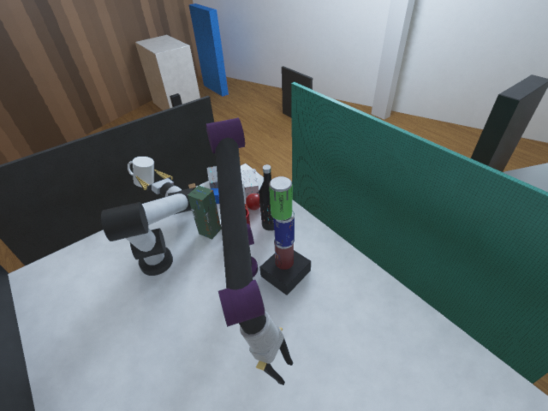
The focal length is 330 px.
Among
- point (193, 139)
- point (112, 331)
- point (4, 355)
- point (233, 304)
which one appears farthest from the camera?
point (193, 139)

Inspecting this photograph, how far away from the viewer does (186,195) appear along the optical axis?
1.37 m

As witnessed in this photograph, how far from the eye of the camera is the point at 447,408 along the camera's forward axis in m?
0.87

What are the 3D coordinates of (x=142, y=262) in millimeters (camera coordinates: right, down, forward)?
(-497, 216, 1232)

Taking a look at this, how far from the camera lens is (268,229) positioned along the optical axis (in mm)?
1371

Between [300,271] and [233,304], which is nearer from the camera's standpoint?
[233,304]

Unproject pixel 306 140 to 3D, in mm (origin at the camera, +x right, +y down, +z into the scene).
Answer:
(177, -356, 1790)

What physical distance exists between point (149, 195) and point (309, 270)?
1.09 m

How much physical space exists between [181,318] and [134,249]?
29.0cm

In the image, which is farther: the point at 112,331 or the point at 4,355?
the point at 112,331

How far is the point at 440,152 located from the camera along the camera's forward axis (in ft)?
3.88

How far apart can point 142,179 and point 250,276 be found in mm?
1013

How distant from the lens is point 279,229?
3.323 feet

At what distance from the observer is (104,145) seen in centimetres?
154.4

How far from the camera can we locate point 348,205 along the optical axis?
174.8 cm

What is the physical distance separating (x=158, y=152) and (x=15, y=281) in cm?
84.3

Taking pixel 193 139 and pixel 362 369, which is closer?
pixel 362 369

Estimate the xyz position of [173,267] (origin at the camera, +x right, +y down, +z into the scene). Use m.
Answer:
(-0.387, 0.239, 1.252)

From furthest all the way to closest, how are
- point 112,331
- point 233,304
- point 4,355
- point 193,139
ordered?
point 193,139
point 112,331
point 4,355
point 233,304

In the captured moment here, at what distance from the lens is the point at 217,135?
0.76 metres

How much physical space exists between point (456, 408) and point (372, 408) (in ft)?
0.73

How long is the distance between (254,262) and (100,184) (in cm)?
95.4

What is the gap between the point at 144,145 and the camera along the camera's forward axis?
1669 millimetres
